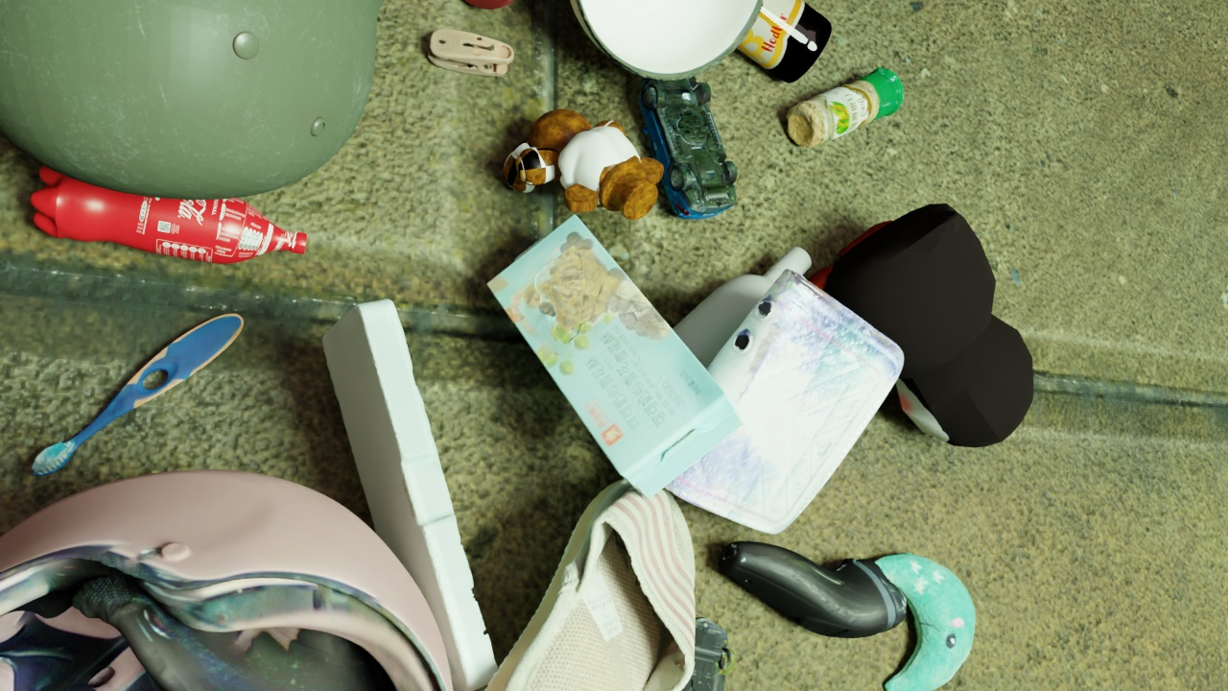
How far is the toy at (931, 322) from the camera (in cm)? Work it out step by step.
Edge pixels: (871, 226), (1016, 428)
Real span ~ 18.8 cm
Apparent span = sqrt((1016 - 871)**2 + (428 - 226)**2) = 249 px
Focal length ~ 880 px
Depth = focal length * real span / apparent span = 880 * 18.8 / 249 = 66.4 cm
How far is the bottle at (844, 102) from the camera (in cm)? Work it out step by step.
Edge pixels: (787, 133), (902, 83)
Real span ~ 10.6 cm
Apparent span = sqrt((902 - 787)**2 + (133 - 83)**2) = 125 px
Depth = focal length * real span / apparent span = 880 * 10.6 / 125 = 74.6 cm
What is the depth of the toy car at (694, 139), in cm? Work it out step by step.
Edge pixels: (667, 81), (712, 216)
Real span ~ 10.9 cm
Apparent span = sqrt((712 - 667)**2 + (216 - 81)**2) = 142 px
Depth = focal length * real span / apparent span = 880 * 10.9 / 142 = 67.5 cm
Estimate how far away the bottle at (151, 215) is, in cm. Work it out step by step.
Edge pixels: (31, 198), (306, 243)
Real span ~ 16.2 cm
Apparent span = sqrt((306 - 31)**2 + (243 - 198)**2) = 279 px
Depth = focal length * real span / apparent span = 880 * 16.2 / 279 = 51.1 cm
